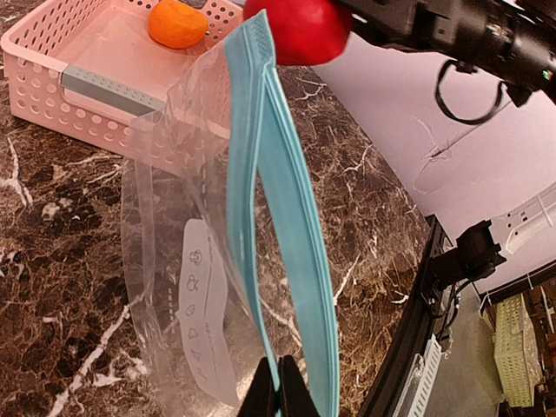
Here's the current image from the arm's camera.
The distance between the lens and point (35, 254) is 6.5 inches.
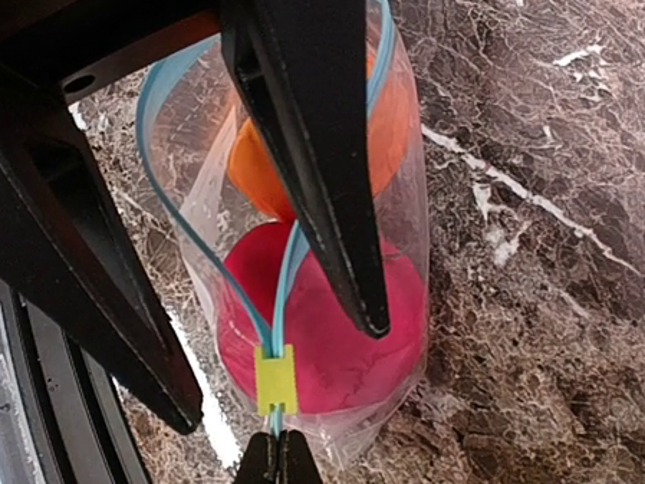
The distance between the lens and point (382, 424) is 7.7 inches.
